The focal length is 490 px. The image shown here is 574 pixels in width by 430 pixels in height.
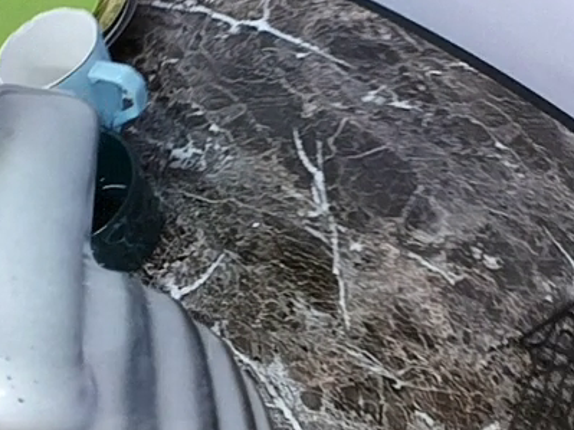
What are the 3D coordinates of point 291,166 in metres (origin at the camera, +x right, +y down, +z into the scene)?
(0.004, -0.040, 0.398)

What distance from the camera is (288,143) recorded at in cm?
40.6

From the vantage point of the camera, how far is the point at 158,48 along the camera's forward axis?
454 mm

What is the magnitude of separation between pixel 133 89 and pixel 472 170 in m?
0.277

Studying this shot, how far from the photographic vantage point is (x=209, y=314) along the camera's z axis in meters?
0.349

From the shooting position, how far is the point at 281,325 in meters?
0.345

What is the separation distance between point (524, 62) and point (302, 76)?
0.220 m

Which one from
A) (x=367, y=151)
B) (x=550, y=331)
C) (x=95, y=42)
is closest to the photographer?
(x=95, y=42)

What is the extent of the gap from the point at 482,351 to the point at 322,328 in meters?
0.120

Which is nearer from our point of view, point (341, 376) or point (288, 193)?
point (341, 376)

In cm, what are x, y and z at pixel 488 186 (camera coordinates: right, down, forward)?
(16.9, -2.4, 38.9)

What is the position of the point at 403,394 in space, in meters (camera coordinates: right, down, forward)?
(0.082, 0.126, 0.324)

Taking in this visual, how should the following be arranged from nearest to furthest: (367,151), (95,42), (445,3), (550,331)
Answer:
(95,42)
(550,331)
(367,151)
(445,3)

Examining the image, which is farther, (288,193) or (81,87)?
(288,193)

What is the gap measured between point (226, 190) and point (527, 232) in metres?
0.248

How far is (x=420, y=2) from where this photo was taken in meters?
0.459

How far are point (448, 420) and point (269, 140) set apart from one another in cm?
26.1

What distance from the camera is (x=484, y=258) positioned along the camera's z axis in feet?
1.196

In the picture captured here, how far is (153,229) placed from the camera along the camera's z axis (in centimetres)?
35.3

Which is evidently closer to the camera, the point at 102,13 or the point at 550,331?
the point at 550,331

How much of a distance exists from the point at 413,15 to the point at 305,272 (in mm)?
301

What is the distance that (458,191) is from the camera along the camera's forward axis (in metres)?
0.387

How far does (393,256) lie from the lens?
1.199ft
